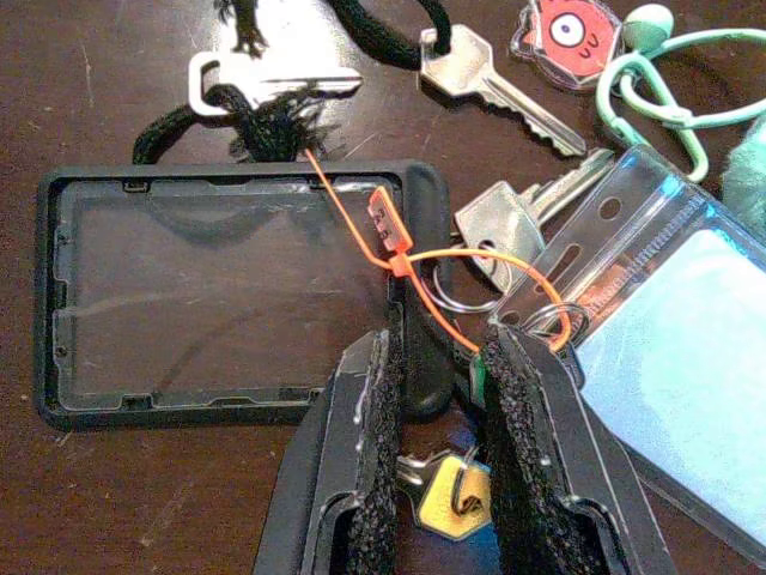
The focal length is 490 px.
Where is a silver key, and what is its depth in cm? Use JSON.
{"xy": [461, 72], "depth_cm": 14.7}
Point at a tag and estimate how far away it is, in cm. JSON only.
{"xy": [437, 518], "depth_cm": 11.4}
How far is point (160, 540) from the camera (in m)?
0.12
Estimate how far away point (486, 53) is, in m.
0.15
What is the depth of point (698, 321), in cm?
10.3
